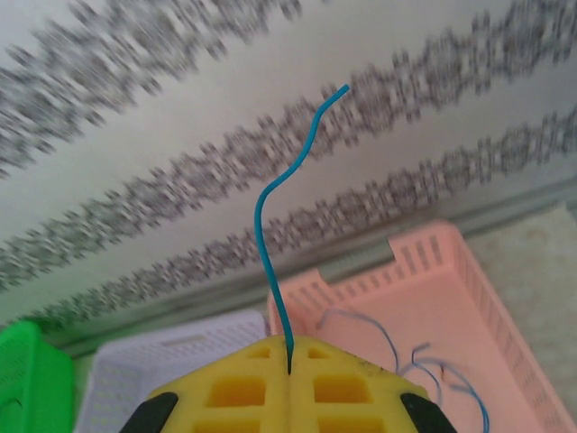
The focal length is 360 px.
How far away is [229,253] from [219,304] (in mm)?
117

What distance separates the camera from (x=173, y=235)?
1.392 feet

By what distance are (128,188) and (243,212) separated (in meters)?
0.123

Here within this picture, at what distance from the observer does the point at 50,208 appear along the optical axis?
0.365 metres

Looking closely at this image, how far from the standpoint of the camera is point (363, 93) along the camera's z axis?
0.969 ft

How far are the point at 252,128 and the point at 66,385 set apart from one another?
1.677 ft

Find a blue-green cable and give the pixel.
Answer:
(259, 217)

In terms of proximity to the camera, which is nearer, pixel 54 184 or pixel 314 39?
pixel 314 39

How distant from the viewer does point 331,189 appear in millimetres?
388

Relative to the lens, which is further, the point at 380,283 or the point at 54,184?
the point at 380,283

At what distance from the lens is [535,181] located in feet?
1.353

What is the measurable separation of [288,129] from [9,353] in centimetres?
60.3

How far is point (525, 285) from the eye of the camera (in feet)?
1.199

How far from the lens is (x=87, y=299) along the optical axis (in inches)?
20.70

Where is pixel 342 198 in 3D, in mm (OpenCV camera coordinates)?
(61, -24, 403)

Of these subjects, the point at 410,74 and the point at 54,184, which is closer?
the point at 410,74

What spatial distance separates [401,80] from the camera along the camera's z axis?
0.290 m

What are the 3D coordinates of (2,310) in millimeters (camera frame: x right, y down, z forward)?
(-429, 135, 526)
